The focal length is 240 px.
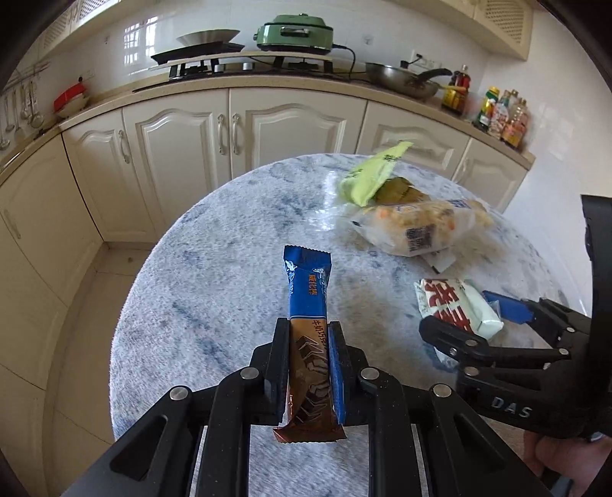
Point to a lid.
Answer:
[296, 21]

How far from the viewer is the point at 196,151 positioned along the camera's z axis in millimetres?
664

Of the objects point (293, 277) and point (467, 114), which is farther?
point (467, 114)

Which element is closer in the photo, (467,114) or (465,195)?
(465,195)

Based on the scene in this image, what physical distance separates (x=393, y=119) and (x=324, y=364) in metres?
0.744

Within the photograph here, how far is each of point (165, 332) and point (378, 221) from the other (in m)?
0.173

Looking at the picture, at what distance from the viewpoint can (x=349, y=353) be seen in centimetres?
9.4

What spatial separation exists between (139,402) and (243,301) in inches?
4.00

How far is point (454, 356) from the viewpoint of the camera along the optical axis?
111 millimetres

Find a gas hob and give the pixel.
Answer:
[199,61]

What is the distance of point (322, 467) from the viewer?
9.5 cm

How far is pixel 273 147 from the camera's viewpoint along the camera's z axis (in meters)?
0.677

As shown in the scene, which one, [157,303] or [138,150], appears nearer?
[157,303]

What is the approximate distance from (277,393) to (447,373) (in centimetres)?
13.2

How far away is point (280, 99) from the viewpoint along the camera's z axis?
55.3 cm

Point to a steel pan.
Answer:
[402, 78]

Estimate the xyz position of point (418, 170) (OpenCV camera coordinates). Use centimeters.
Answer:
(18.7, -16.4, 34.6)

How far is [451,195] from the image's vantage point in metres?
0.311

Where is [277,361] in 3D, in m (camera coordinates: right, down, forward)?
(-0.011, 0.035, 0.084)

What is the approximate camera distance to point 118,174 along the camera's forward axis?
671mm
